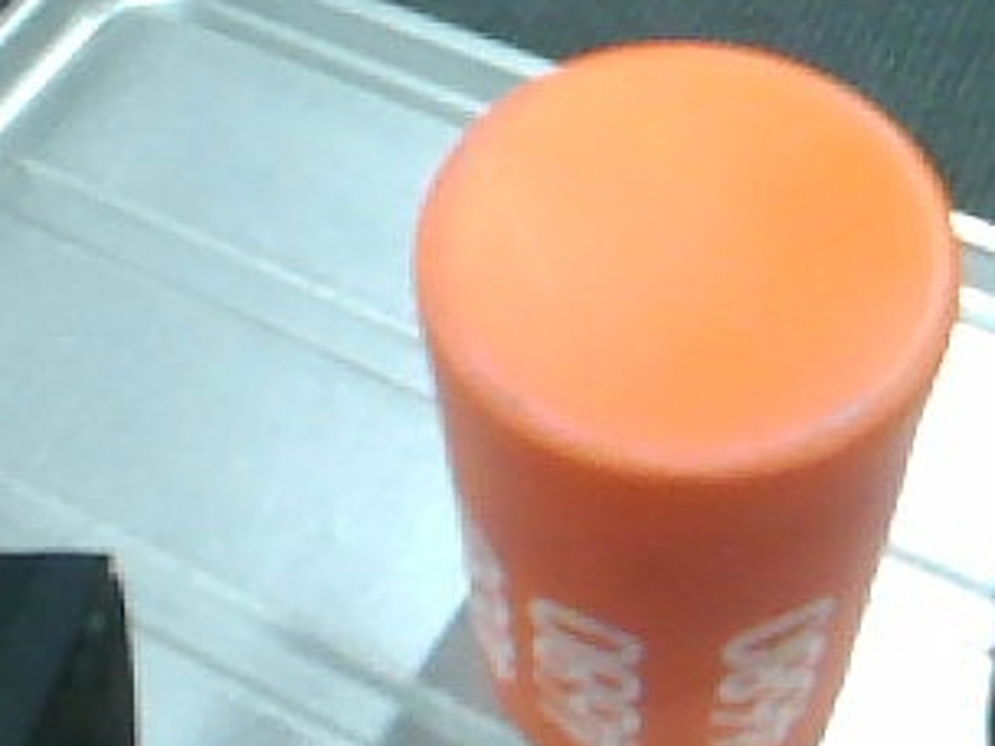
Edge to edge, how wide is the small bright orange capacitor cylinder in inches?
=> 1.7
